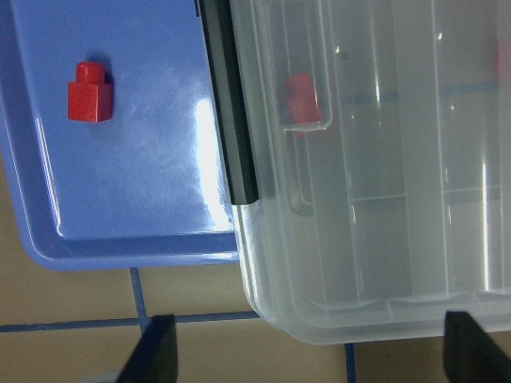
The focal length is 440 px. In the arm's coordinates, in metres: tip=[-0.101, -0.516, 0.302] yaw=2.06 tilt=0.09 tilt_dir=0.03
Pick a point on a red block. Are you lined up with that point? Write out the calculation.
Red block: at (89, 93)
Where the gripper would land: (299, 162)
Offset right in the image ≈ -0.202 m
Offset up in the image ≈ 0.077 m
Image right, in the arm's axes = (cos(yaw), sin(yaw)) = (cos(2.06), sin(2.06)) = (-0.470, 0.883)
Image up, in the arm's axes = (-sin(yaw), cos(yaw)) = (-0.883, -0.470)
Move = offset right · image right + offset up · image up = -0.202 · (-0.470, 0.883) + 0.077 · (-0.883, -0.470) = (0.027, -0.215) m
Goal = tip + move = (-0.101, -0.516) + (0.027, -0.215) = (-0.074, -0.731) m
Length of the move = √(0.027² + (-0.215)²) = 0.217 m
Lined up (within 0.02 m)? 0.217 ≥ 0.02, so no
